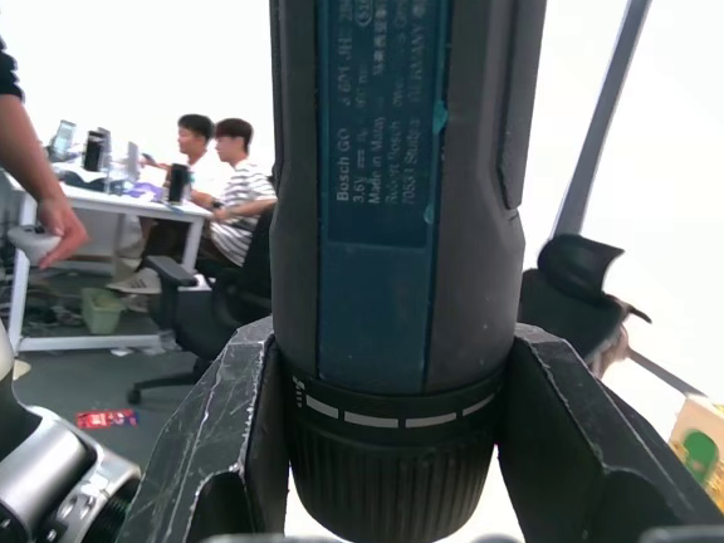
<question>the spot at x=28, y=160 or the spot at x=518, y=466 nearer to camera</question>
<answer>The spot at x=518, y=466</answer>
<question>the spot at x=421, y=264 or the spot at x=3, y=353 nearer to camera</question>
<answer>The spot at x=421, y=264</answer>
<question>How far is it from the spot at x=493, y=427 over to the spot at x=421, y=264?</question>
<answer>3.5 cm</answer>
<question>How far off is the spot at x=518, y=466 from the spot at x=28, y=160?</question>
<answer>93.4 cm</answer>
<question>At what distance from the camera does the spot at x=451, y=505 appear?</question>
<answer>8.2 cm</answer>
